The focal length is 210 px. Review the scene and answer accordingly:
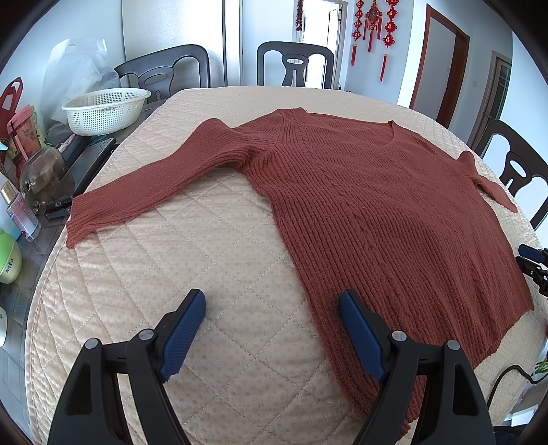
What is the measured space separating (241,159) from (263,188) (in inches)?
1.63

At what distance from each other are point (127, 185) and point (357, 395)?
0.847ft

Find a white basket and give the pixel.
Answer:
(104, 110)

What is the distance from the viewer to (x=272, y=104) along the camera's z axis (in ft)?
1.194

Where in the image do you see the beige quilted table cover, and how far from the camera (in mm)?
(192, 274), 131 mm

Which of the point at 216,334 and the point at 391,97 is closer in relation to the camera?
the point at 216,334

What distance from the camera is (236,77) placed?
864 millimetres

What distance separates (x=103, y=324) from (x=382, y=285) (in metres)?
0.189

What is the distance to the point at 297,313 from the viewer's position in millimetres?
117

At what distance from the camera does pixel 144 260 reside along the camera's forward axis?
0.443 feet

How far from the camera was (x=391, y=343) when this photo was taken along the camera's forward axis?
0.213 ft

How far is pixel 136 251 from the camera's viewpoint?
139mm

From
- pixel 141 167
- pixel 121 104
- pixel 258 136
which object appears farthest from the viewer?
pixel 121 104

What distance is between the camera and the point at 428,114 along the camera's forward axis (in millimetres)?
2173

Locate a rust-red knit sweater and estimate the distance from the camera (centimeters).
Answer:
(370,205), 16.1 centimeters

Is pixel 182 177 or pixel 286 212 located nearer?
pixel 286 212

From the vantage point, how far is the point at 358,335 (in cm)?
8.4

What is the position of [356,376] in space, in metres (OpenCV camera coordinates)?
(0.046, 0.076, 0.088)

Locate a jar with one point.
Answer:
(45, 178)

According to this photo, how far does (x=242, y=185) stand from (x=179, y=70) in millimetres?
750

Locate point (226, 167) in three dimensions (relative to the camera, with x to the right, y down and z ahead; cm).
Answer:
(-4.5, -6.9, 20.7)
